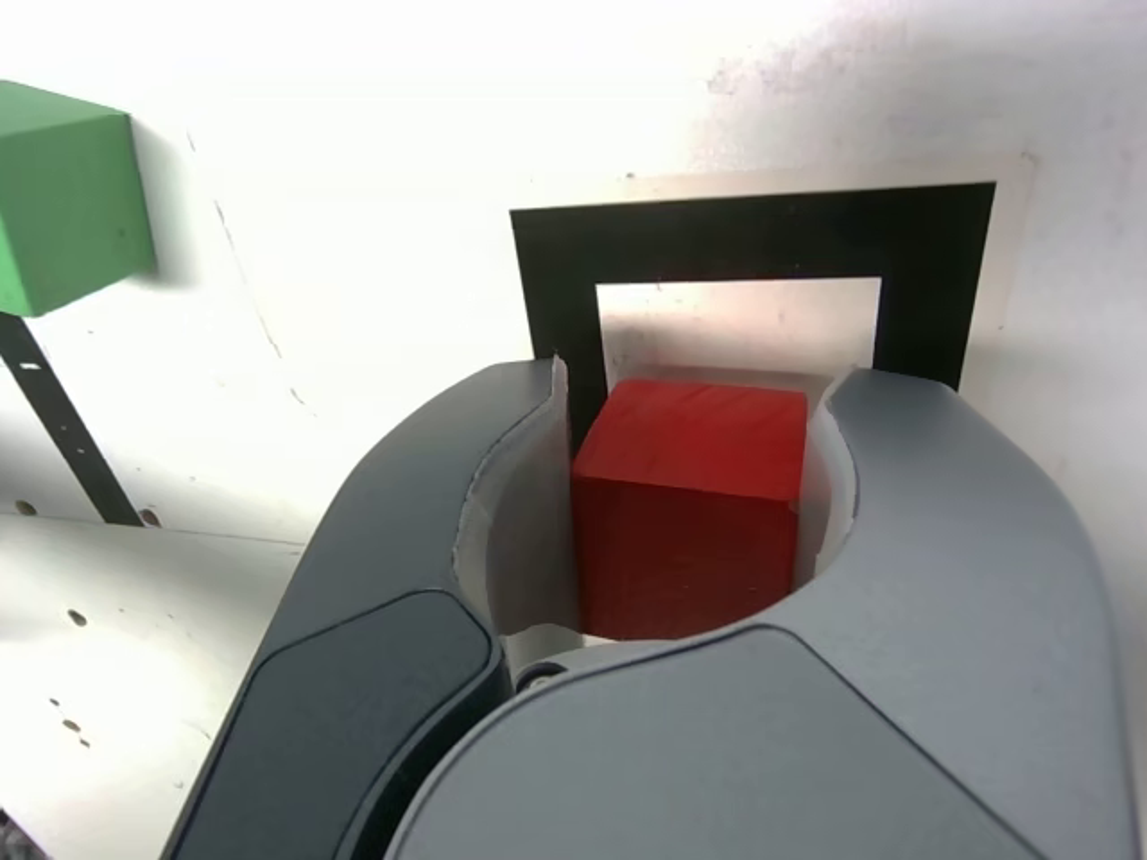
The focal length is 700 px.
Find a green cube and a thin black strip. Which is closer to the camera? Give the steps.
Green cube: pixel (74, 210), depth ~ 16.3 cm
Thin black strip: pixel (58, 420), depth ~ 24.3 cm
Depths: 16.3 < 24.3
Answer: green cube
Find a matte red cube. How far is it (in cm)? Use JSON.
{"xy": [687, 466], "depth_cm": 12.7}
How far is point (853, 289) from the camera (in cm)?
14.8
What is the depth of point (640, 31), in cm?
13.2
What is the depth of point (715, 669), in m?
0.062
